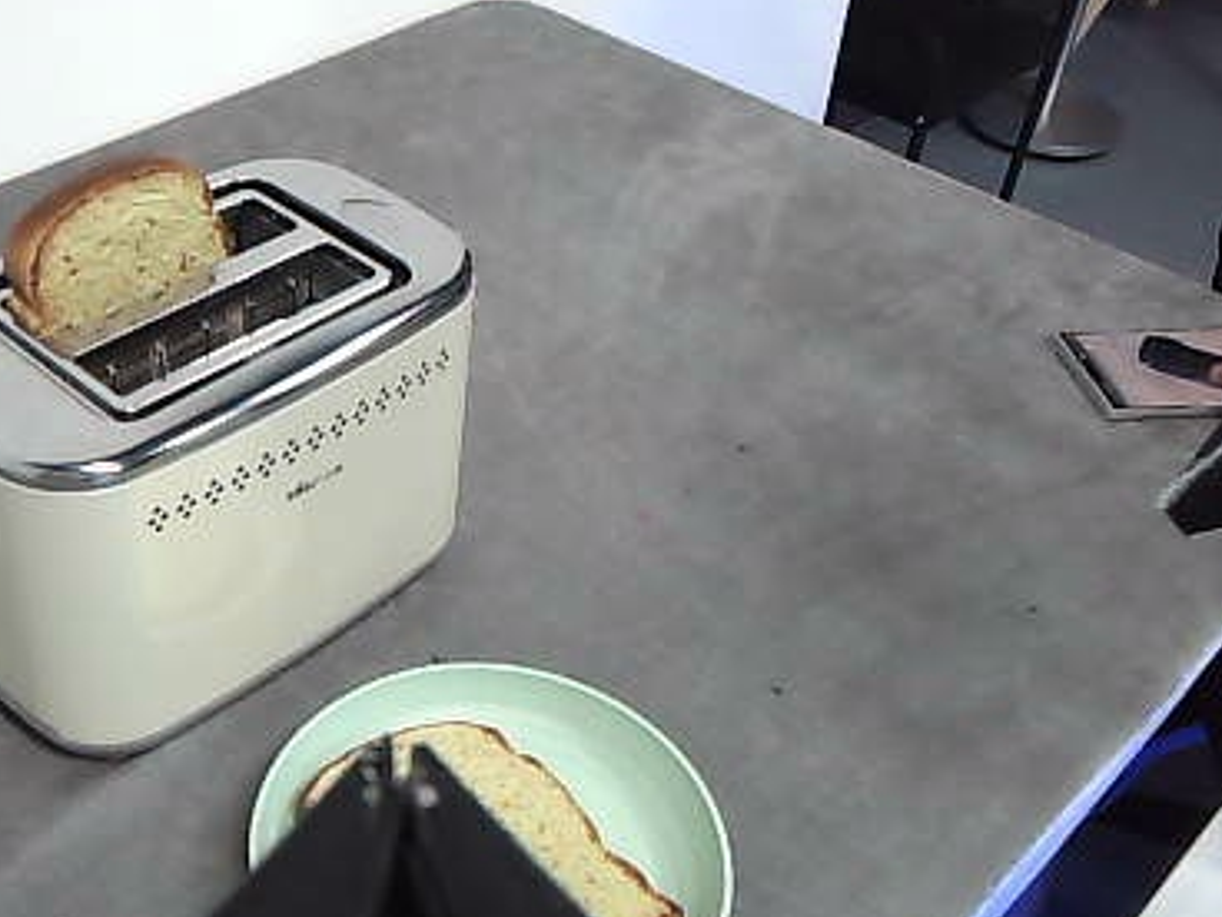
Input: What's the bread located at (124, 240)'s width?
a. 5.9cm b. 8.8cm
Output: a
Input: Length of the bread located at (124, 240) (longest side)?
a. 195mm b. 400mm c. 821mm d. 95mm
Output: d
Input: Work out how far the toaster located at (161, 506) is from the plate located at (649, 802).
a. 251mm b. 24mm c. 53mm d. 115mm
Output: a
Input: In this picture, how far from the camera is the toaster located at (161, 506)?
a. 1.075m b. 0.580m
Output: b
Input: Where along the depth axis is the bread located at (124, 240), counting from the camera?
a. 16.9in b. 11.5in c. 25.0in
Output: c
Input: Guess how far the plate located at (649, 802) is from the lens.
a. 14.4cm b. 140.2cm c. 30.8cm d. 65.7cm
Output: d
